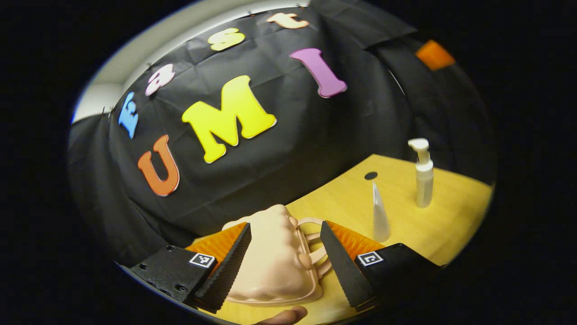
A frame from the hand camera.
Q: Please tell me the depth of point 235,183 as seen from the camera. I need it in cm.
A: approximately 54.7 centimetres
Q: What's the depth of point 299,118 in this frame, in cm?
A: approximately 51.9 centimetres
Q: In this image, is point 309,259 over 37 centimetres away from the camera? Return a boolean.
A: false
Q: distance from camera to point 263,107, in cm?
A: approximately 49.9 centimetres
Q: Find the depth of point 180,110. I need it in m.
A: approximately 0.465 metres
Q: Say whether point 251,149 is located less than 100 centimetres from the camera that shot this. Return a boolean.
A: true
